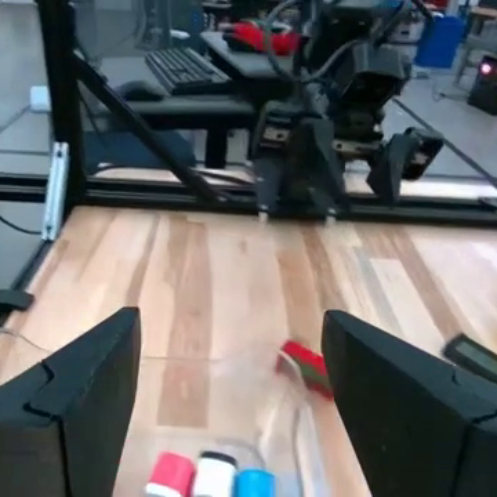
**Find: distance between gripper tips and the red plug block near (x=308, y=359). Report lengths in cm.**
Roughly 34.9 cm.

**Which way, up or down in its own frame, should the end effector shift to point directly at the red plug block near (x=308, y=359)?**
Down.

